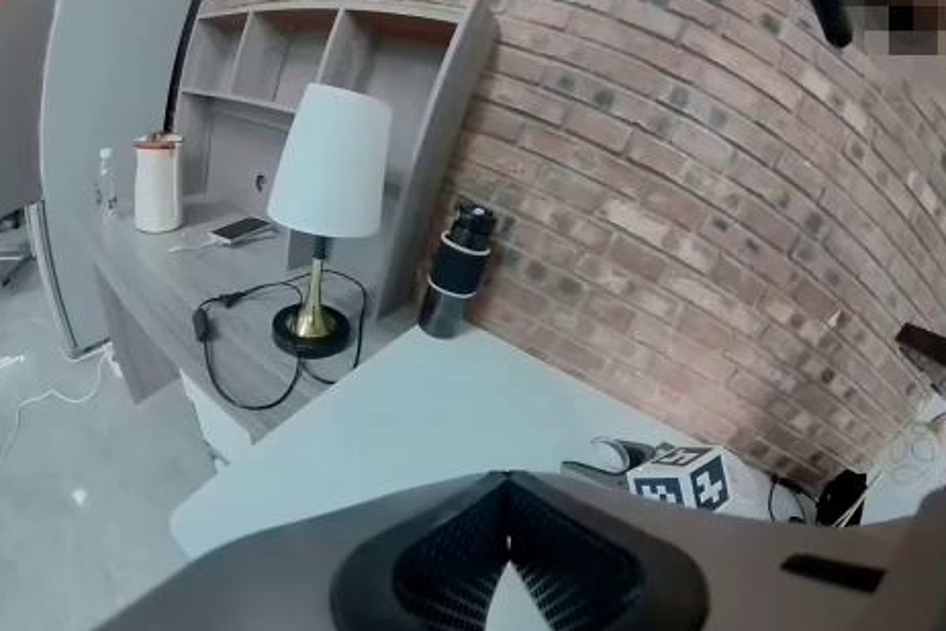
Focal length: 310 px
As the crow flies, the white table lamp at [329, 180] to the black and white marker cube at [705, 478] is 512 millimetres.
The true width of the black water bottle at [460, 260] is 85 millimetres.
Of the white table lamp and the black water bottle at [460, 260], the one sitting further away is the black water bottle.
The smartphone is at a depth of 607 millimetres.
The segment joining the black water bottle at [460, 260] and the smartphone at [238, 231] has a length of 607 millimetres.
